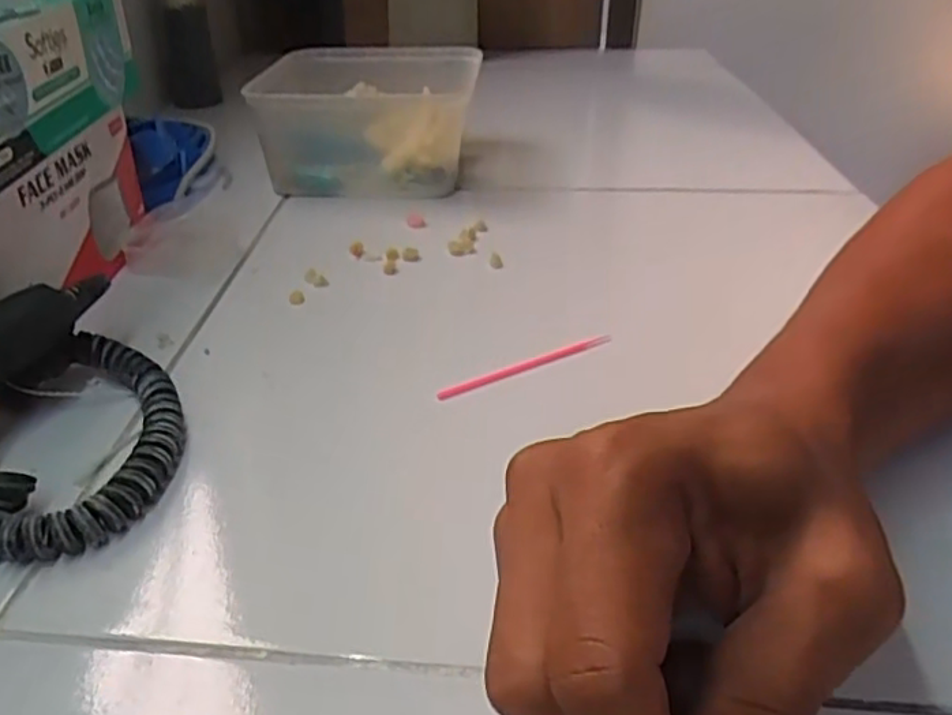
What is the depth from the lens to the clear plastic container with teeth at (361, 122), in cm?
63.5
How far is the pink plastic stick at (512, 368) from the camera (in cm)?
36.1
